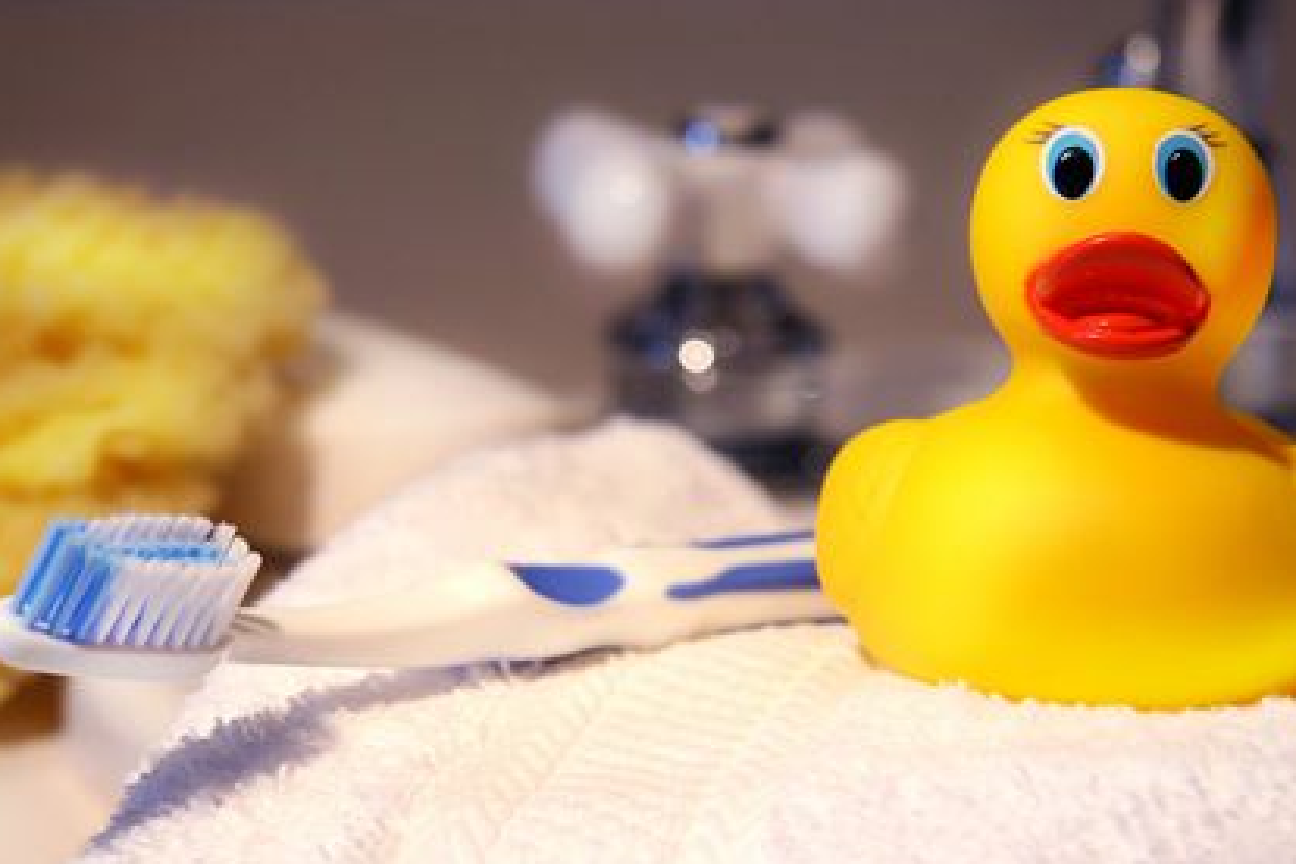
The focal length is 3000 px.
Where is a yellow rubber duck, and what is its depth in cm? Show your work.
Pixel: (1106, 446)
Endpoints: (1087, 702), (1137, 89)
Size in pixels = √((1137 - 1087)² + (702 - 89)²) = 615 px
Physical size ≈ 7.4 cm
Depth = focal length × physical size / size in pixels = 3000 × 7.4 / 615 = 36.1 cm
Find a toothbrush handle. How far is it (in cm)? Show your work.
Pixel: (552, 608)
Endpoints: (233, 652), (815, 577)
Size in pixels = √((815 - 233)² + (652 - 577)²) = 587 px
Physical size ≈ 7.7 cm
Depth = focal length × physical size / size in pixels = 3000 × 7.7 / 587 = 39.4 cm
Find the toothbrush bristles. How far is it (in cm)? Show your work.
Pixel: (136, 583)
Endpoints: (17, 590), (255, 574)
Size in pixels = √((255 - 17)² + (590 - 574)²) = 239 px
Physical size ≈ 2.7 cm
Depth = focal length × physical size / size in pixels = 3000 × 2.7 / 239 = 33.9 cm
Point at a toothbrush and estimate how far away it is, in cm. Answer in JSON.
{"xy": [417, 624], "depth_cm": 37.7}
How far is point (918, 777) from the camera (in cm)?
33.5
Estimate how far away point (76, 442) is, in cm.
47.9
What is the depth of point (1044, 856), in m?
0.32
